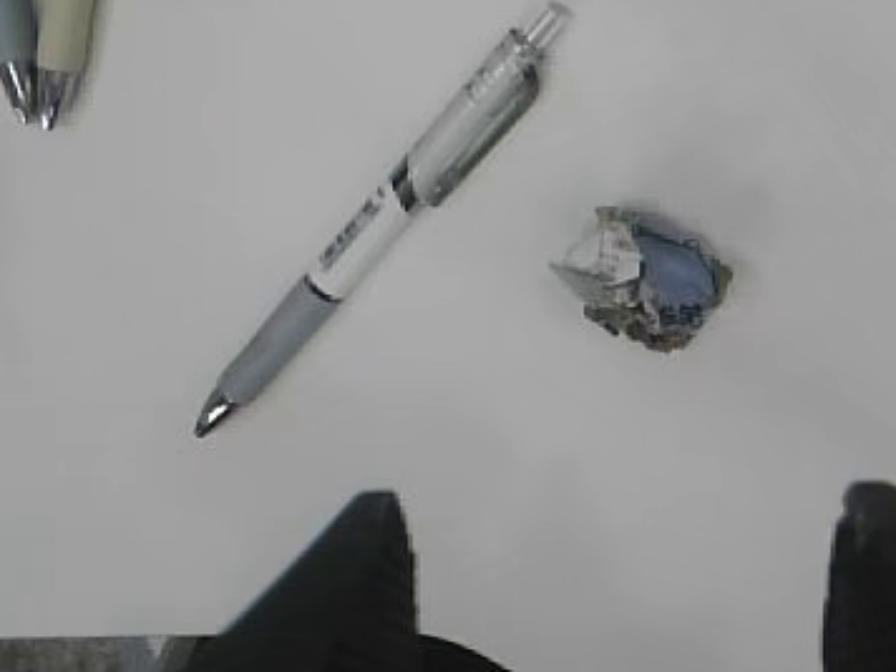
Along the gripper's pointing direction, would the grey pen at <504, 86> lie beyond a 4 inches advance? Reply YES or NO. YES.
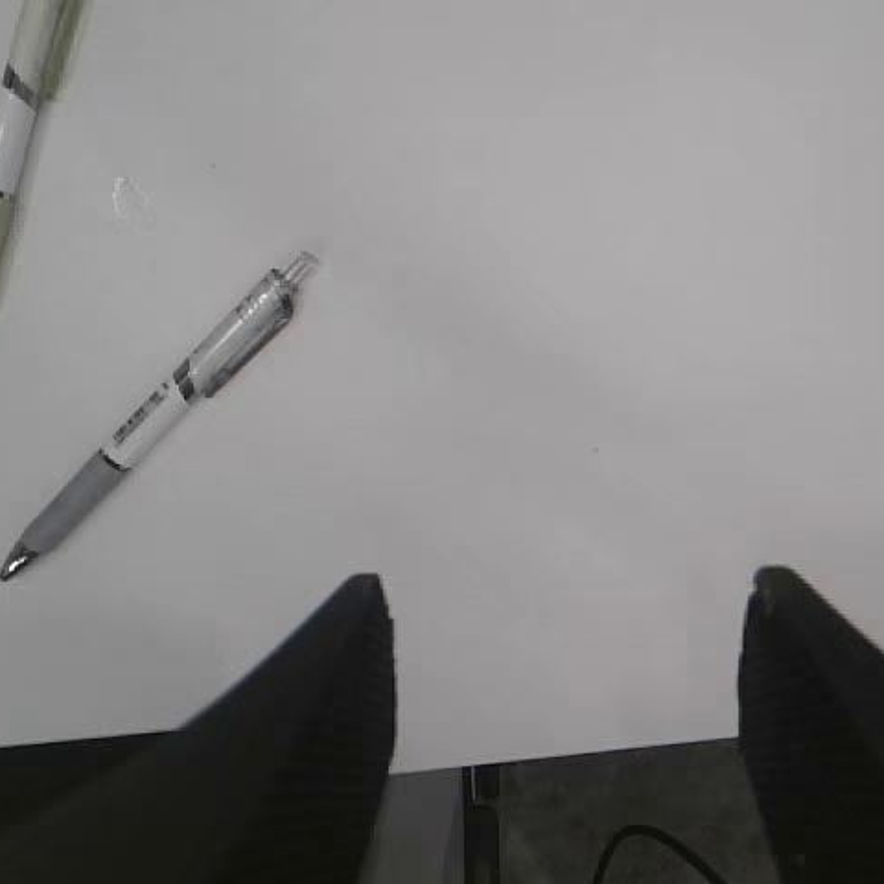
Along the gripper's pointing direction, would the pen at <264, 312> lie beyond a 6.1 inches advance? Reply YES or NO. YES.
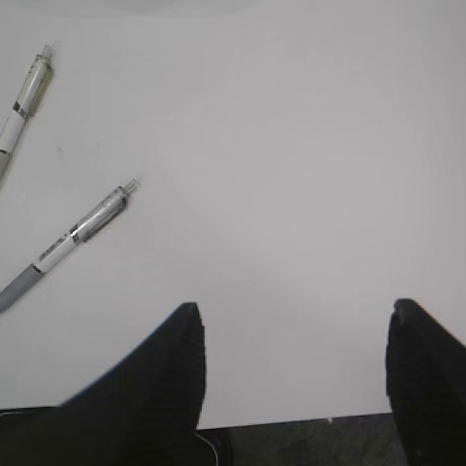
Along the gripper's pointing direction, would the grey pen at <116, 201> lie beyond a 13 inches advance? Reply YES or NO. NO.
